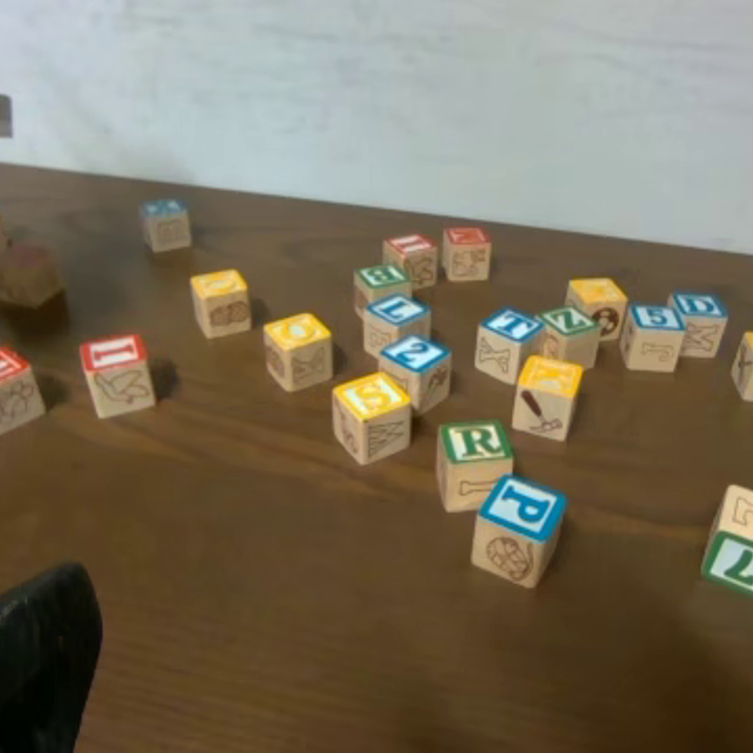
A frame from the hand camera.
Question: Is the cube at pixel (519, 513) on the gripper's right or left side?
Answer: right

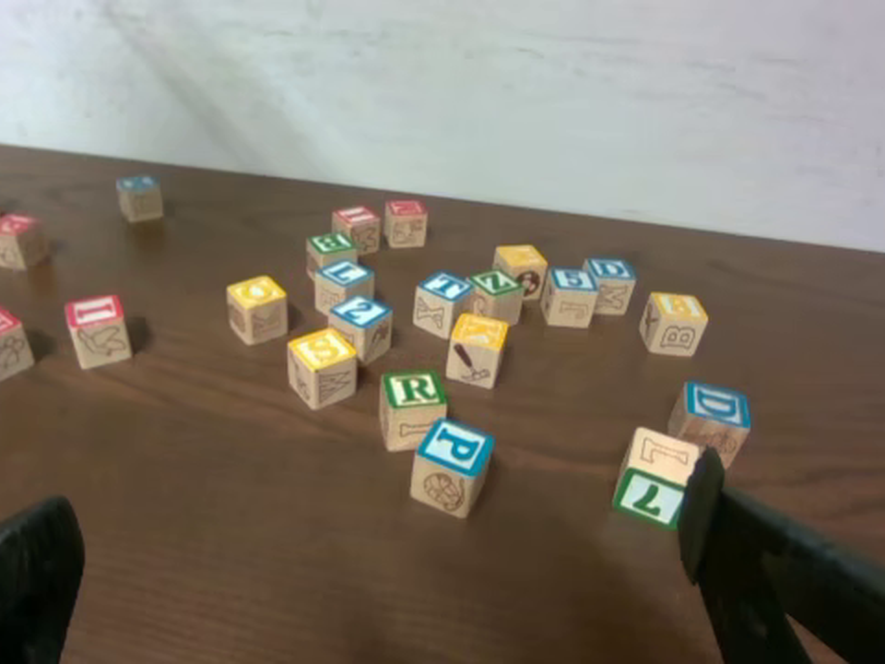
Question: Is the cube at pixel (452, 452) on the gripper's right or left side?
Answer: right

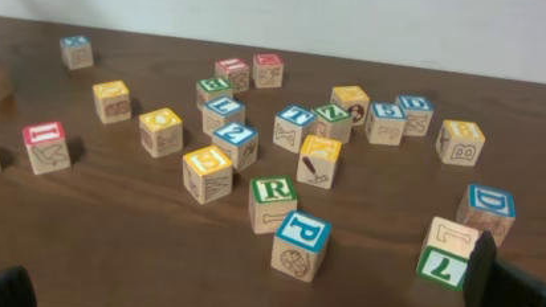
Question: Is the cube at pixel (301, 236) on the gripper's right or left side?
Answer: right

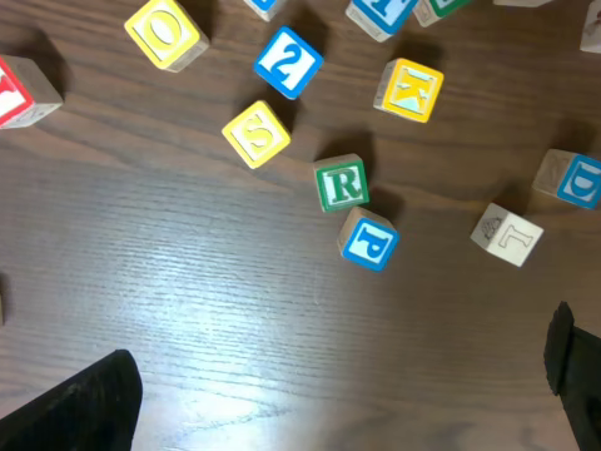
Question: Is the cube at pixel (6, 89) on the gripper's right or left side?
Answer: left

